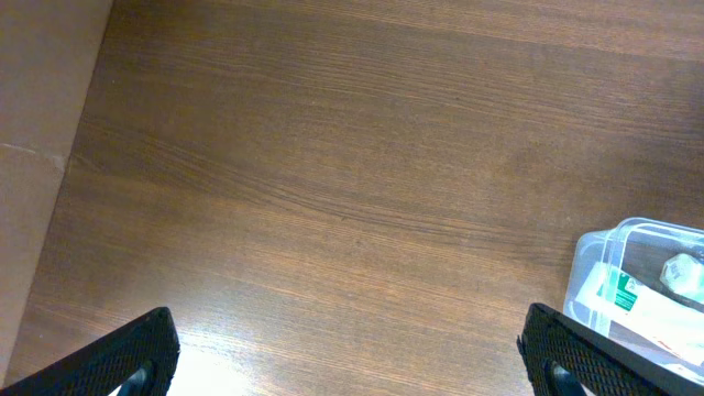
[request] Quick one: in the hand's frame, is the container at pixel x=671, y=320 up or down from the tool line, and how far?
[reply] Down: 20.0 centimetres
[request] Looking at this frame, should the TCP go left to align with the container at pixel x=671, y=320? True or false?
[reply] False
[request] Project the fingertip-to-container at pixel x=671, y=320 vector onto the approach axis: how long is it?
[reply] ~20.2 centimetres
